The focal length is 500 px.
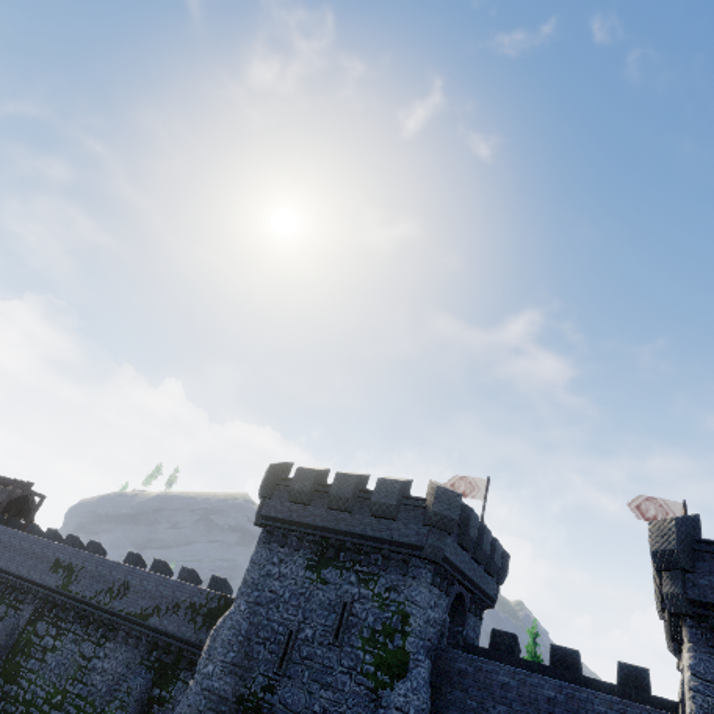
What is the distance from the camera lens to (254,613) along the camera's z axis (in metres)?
25.9

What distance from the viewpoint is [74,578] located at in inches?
1428

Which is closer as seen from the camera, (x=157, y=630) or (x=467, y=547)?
(x=467, y=547)

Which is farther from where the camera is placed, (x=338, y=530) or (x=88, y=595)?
(x=88, y=595)

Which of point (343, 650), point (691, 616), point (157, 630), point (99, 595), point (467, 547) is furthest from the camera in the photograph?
point (99, 595)

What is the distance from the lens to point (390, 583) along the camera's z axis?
23.5 m

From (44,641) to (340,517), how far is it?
23310 mm

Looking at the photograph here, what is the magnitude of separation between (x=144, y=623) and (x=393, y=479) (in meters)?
18.2

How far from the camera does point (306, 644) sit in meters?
23.8

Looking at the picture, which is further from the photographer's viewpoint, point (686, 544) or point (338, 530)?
point (338, 530)

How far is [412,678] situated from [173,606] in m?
16.5

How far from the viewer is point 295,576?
2592cm

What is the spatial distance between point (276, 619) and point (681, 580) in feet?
57.7

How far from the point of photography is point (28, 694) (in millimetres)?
33289

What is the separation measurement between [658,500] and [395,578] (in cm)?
1600

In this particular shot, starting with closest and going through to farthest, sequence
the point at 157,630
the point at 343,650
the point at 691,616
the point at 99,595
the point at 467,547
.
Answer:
1. the point at 691,616
2. the point at 343,650
3. the point at 467,547
4. the point at 157,630
5. the point at 99,595

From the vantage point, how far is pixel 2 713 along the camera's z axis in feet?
110

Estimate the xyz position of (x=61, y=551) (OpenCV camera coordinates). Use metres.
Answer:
(-20.62, 13.77, 38.32)

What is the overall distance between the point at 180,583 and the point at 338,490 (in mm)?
13079

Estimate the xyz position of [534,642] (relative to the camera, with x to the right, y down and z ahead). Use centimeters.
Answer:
(1110, 1756, 3159)

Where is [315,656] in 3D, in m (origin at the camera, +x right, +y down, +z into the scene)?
(-1.66, 13.16, 23.35)

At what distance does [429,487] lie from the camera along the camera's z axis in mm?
24706

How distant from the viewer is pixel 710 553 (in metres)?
18.2
